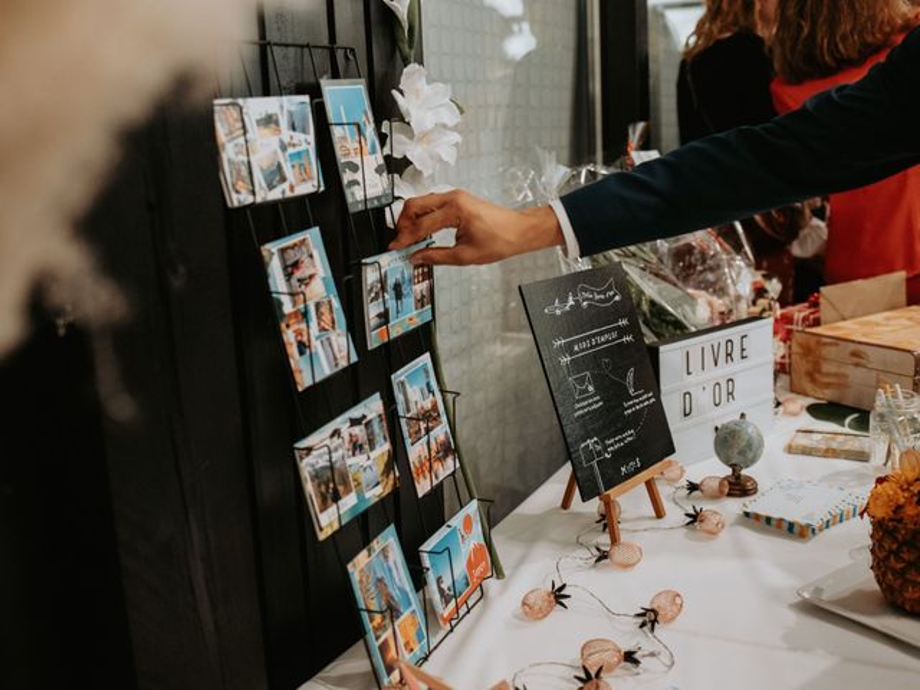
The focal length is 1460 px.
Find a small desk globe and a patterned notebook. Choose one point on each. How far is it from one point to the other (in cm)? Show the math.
Small desk globe: at (739, 453), depth ≈ 215.6 cm
Patterned notebook: at (804, 506), depth ≈ 206.1 cm
Gap in the image plane ≈ 10.0 cm
Depth gap = 215.6 - 206.1 = 9.5 cm
Distance = sqrt(gap in the image plane^2 + depth gap^2) = sqrt(10.0^2 + 9.5^2) = 13.8 cm
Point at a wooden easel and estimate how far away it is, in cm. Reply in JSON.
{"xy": [618, 492], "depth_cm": 201.3}
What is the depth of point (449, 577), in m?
1.80
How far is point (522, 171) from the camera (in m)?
2.31
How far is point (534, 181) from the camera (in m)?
2.32
